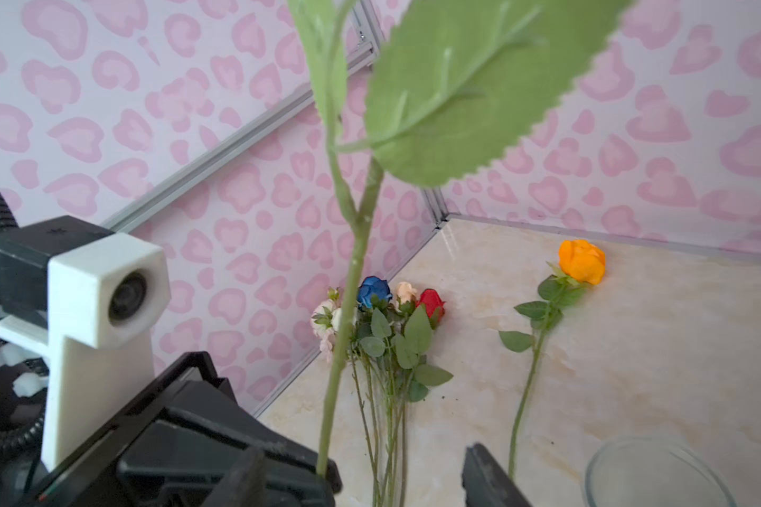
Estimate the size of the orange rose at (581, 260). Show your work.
True size ≈ 5.7 cm
Opposite edges: (577, 280), (586, 241)
Size in pixels = √((586 - 577)² + (280 - 241)²) = 40 px
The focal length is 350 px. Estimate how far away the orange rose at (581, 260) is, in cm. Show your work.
Distance = focal length · true size / size in pixels = 350 · 5.7 / 40 = 49.9 cm
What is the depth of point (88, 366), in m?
0.134
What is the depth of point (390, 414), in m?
0.525
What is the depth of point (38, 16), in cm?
47.9
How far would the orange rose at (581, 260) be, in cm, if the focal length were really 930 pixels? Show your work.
Distance = focal length · true size / size in pixels = 930 · 5.7 / 40 = 132.5 cm
